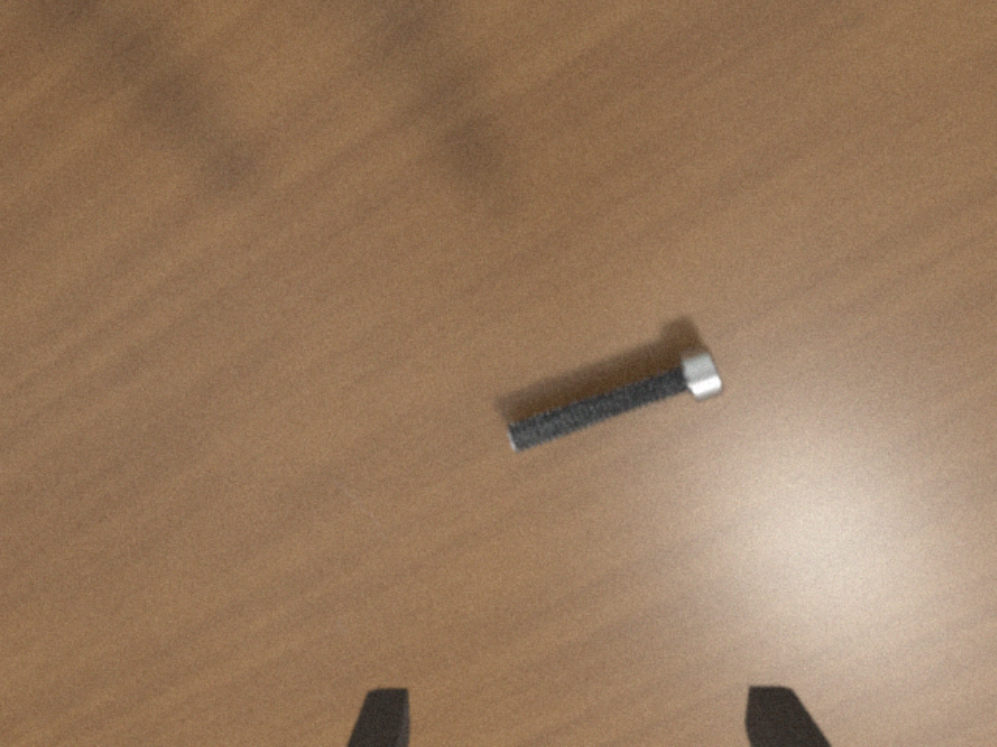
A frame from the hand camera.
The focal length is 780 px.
- Give the depth of the bolt relative to the camera. In metres, please.
- 0.18 metres
- I need to line up with the point at <986, 490>. How far sideways? In metres, please.
- Right: 0.11 metres
- Tell me the up/down offset of the point at <301, 705> relative to the end effector's line of sight in the wrist image. In metres, please.
- Down: 0.09 metres
